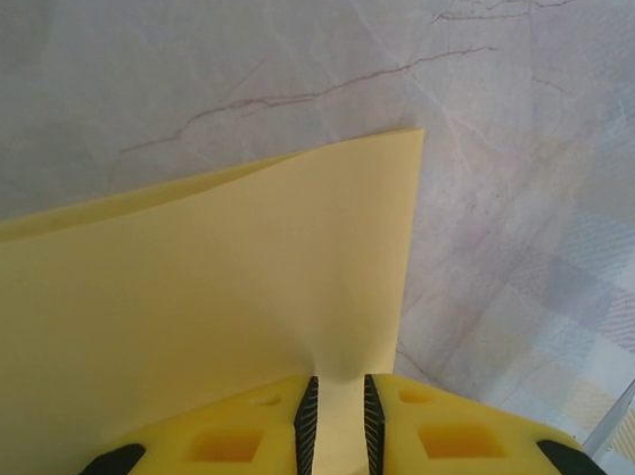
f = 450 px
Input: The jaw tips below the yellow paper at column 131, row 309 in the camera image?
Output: Yes.
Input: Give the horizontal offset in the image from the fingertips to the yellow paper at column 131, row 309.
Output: 2.7 centimetres left.
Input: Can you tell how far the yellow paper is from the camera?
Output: Around 5.8 centimetres.
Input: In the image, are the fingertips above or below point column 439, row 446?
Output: Above.
